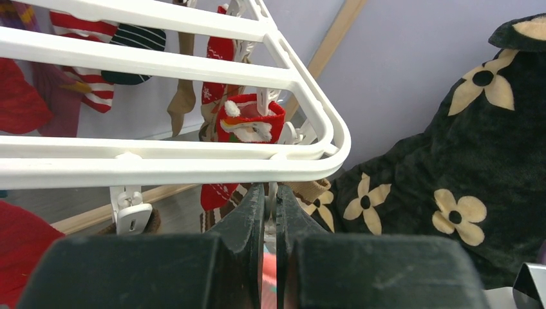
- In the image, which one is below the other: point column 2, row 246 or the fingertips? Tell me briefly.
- Point column 2, row 246 appears below the fingertips in the image.
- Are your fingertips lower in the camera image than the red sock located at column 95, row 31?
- Yes.
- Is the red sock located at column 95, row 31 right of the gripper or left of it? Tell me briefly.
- Confirmed: left.
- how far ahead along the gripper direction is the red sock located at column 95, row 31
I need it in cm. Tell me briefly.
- Around 30.0 cm to go.
